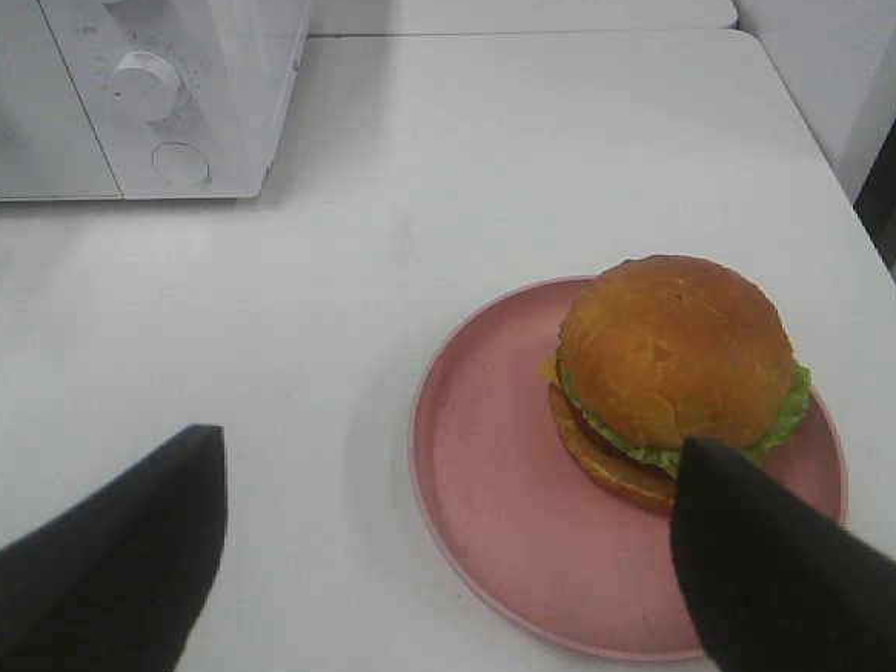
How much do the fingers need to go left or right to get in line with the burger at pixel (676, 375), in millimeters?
It's 95 mm right.
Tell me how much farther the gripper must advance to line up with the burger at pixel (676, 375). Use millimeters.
It's 183 mm.
